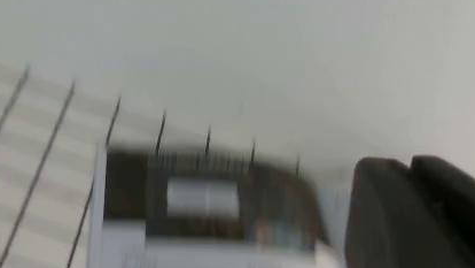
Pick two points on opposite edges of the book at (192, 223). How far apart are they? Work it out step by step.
Physical span ≈ 21.7 cm
Opposite edges: (91, 223), (322, 223)
Span in pixels = 322 - 91 = 231 px
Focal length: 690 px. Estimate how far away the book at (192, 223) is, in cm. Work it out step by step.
Distance from the camera = focal length · physical span / span in pixels = 690 · 21.7 / 231 = 64.8 cm
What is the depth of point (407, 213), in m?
0.090
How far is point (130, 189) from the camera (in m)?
0.617
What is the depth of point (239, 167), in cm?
66.9
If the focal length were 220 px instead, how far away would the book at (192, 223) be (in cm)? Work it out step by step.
Distance from the camera = focal length · physical span / span in pixels = 220 · 21.7 / 231 = 20.7 cm
